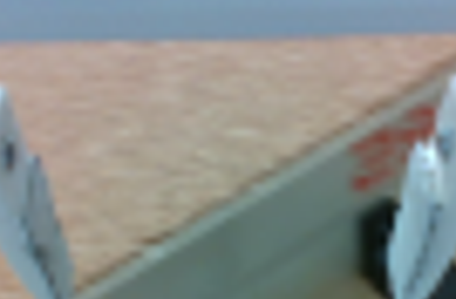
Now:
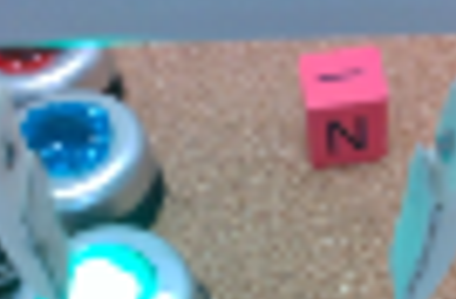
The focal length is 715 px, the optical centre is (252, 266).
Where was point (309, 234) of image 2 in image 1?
out of view
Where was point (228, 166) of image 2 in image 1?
out of view
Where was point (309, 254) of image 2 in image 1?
out of view
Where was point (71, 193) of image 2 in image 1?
out of view
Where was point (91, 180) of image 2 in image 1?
out of view
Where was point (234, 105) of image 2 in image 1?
out of view
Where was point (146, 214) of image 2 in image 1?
out of view
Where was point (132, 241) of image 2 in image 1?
out of view
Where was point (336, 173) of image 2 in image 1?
out of view
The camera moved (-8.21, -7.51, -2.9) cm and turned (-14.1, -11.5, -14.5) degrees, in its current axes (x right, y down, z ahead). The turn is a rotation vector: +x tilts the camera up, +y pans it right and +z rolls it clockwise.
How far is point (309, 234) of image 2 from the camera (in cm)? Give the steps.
Match in image 1: out of view, so can't triangulate
Depth ≈ 30.9 cm
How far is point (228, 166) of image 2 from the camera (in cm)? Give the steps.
Match in image 1: out of view, so can't triangulate
Depth ≈ 33.7 cm
